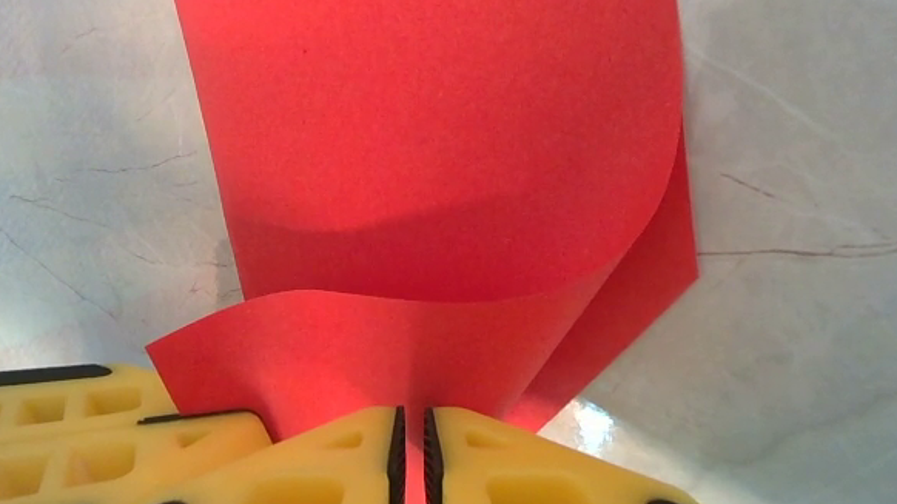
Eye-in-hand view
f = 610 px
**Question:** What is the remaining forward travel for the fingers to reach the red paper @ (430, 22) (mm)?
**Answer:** 33 mm ahead.

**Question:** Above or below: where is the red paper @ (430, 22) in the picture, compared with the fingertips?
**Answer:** In the picture, the red paper @ (430, 22) is above the fingertips.

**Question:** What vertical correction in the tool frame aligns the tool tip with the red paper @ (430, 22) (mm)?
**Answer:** Go 56 mm up.

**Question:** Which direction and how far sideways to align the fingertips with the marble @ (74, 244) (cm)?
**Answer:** For the marble @ (74, 244): 9.5 cm left.

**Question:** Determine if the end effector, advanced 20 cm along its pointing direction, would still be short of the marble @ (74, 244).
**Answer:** no

